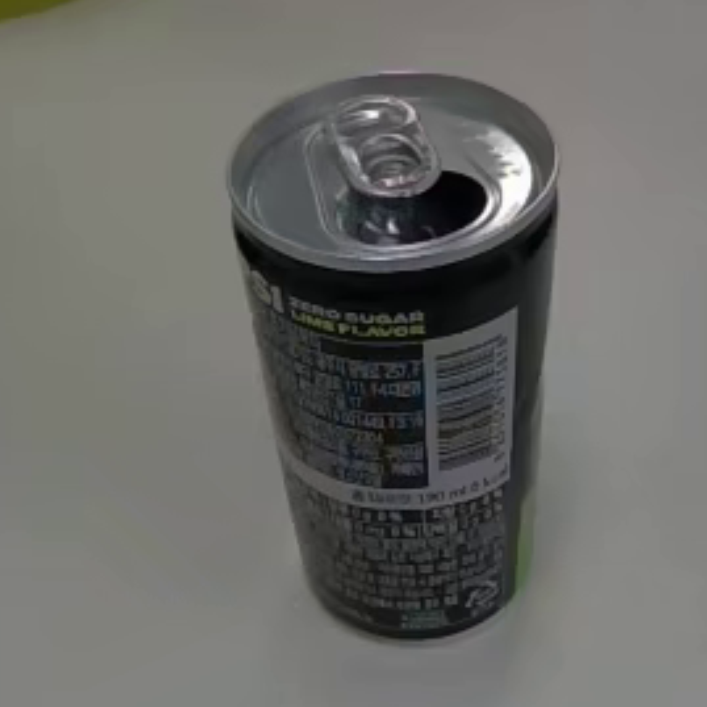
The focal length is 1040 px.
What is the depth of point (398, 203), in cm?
15.8
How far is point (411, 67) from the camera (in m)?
0.387
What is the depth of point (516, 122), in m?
0.167
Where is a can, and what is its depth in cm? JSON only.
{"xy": [398, 272], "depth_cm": 14.8}
